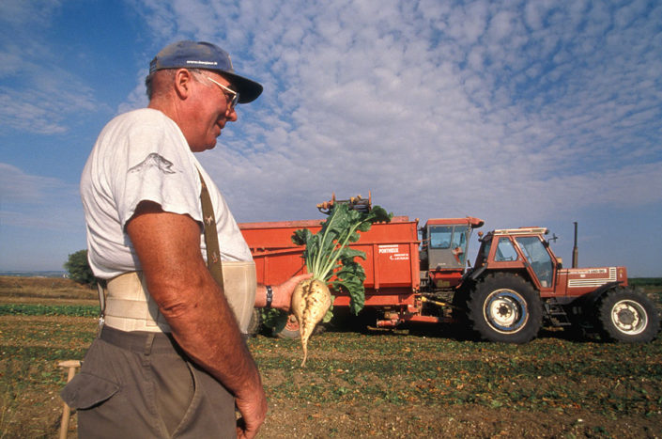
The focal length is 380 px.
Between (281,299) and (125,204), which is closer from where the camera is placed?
(125,204)

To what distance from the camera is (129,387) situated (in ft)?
4.21

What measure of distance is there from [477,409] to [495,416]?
0.29 m

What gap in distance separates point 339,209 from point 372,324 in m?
9.44

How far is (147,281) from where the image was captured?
3.74ft

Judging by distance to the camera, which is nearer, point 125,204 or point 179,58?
point 125,204

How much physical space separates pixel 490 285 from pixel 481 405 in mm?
5177

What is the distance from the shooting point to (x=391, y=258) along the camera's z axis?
1012 centimetres

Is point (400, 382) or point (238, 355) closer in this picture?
point (238, 355)

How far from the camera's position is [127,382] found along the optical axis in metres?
1.29

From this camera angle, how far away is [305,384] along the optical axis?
19.4 feet

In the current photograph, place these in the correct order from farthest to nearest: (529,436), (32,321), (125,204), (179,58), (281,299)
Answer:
(32,321) > (529,436) > (281,299) > (179,58) > (125,204)

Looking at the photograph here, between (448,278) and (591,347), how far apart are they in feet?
13.2

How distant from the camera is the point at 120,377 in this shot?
1291mm

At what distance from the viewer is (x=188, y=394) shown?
1.31m

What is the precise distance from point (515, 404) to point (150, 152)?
5.58 metres

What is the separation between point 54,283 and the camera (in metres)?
42.7

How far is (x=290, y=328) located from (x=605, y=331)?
7847mm

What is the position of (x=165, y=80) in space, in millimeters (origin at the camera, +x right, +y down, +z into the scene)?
(-659, -554, 1523)

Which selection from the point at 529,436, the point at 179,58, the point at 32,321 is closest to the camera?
the point at 179,58

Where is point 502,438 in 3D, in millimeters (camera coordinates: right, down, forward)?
(1830, 2330, 4070)

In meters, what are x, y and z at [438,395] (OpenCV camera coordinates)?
(1.54, 2.51, 5.46)

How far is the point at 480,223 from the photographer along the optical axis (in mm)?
12281
